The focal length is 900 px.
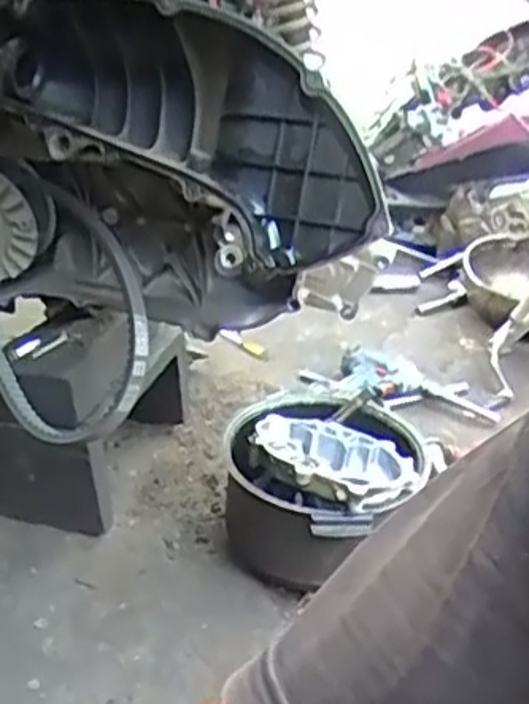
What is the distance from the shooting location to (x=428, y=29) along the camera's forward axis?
1687 millimetres

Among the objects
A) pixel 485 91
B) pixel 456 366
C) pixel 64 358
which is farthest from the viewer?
pixel 485 91

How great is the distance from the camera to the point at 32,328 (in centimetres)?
106.6

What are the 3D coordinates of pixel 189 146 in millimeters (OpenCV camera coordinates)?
(-69, -186, 835)

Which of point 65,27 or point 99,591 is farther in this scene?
point 99,591

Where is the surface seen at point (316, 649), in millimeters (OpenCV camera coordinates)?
(18, 99, 293)

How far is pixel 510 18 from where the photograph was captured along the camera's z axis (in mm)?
1832

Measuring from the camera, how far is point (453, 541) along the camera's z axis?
0.931 ft

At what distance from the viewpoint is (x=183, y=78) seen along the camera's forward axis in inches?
31.87

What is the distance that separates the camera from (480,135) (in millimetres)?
1711

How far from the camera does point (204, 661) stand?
922mm

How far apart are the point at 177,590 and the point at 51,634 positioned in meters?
0.149

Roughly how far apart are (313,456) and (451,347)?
60.7 cm

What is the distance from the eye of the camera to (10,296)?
1013 mm

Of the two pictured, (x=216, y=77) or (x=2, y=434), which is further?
(x=2, y=434)

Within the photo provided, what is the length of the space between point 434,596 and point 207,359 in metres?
1.137

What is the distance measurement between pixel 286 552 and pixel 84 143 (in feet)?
1.601

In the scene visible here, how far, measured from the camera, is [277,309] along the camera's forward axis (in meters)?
0.957

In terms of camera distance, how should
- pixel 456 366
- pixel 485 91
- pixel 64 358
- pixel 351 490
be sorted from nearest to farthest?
pixel 351 490, pixel 64 358, pixel 456 366, pixel 485 91

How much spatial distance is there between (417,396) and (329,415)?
1.066 ft

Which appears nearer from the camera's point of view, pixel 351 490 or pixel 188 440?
pixel 351 490

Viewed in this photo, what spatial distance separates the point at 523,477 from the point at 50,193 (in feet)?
2.402

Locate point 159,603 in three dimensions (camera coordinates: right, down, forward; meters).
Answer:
(-0.116, 0.280, 0.974)
